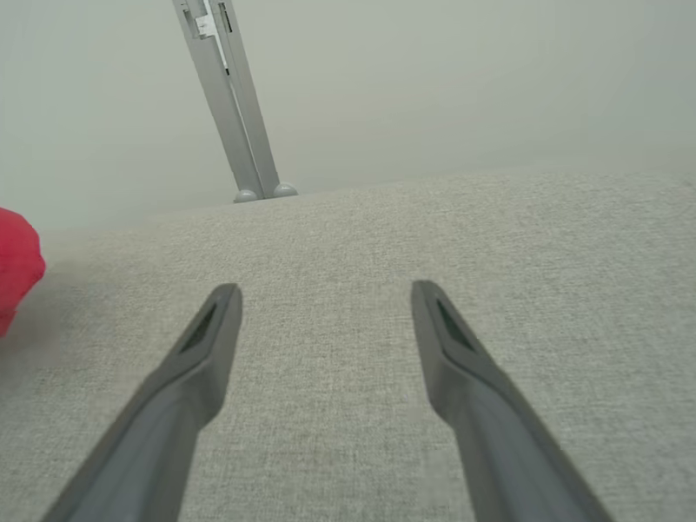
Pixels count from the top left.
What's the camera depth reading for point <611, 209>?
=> 27.2 cm
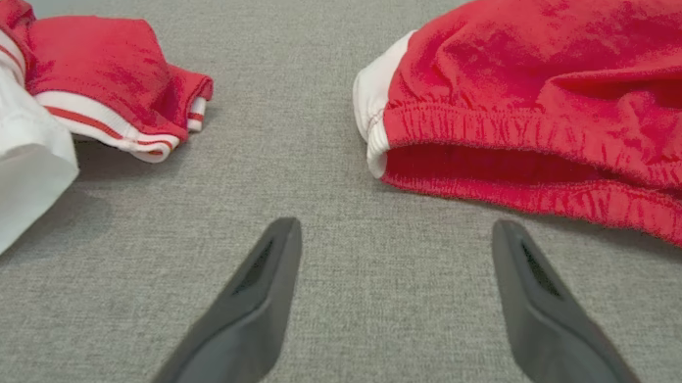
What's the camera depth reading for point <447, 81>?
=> 19.5 cm
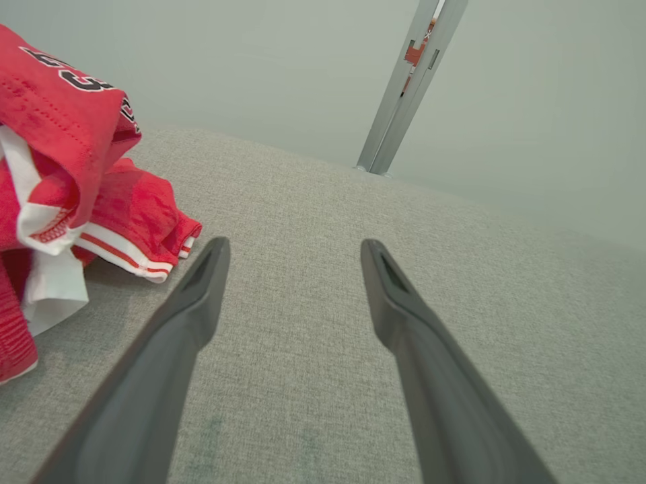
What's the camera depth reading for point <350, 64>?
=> 62.1 cm
